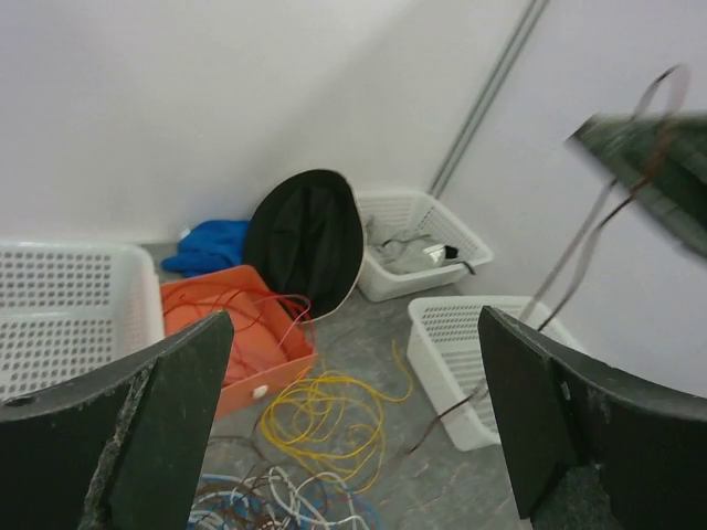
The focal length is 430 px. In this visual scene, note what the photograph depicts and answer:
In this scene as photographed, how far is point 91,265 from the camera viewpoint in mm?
565

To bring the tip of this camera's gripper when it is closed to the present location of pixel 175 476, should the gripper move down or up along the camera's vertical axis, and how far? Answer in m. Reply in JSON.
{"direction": "down", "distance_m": 0.032}

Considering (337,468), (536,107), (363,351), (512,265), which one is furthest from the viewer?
(512,265)

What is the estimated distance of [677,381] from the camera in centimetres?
71.5

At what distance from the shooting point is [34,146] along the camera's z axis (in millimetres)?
585

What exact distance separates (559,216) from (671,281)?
8.81 inches

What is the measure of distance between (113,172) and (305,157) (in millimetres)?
330

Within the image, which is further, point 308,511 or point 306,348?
point 306,348

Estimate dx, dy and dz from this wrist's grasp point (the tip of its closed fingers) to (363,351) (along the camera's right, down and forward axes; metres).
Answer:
(0.009, 0.127, 0.592)

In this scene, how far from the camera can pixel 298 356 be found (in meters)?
0.646

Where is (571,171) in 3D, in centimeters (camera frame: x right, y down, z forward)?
(40.8, -18.3, 82.8)

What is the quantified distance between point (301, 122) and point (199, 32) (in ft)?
0.737

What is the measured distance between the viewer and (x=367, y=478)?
1.862 ft

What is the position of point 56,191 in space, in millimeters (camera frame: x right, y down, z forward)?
(-453, -112, 639)

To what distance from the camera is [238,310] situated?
0.696 metres

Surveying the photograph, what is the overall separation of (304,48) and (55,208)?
458 millimetres

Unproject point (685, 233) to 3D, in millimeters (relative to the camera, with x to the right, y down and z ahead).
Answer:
(148, -15, 194)

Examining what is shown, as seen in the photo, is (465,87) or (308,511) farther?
(465,87)

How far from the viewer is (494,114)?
37.35 inches

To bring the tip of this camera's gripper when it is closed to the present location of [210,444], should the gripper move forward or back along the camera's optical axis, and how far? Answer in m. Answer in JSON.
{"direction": "forward", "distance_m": 0.377}

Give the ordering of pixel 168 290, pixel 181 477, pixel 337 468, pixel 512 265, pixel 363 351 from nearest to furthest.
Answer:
pixel 181 477, pixel 337 468, pixel 168 290, pixel 363 351, pixel 512 265

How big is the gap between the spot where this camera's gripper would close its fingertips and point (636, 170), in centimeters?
14.6

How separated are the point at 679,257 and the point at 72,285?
91.6cm

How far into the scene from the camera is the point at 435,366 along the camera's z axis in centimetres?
63.4

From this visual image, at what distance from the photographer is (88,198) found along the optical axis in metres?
0.670

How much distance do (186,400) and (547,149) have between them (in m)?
0.903

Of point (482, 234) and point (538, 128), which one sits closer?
point (538, 128)
